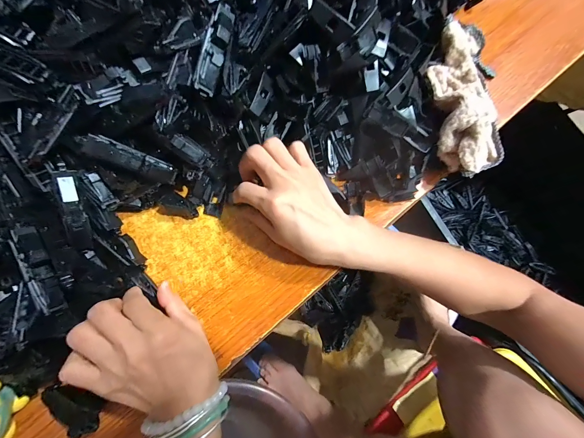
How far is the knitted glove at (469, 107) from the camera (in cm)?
28.1
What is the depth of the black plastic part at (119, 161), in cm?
23.7
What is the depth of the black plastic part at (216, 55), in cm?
22.6
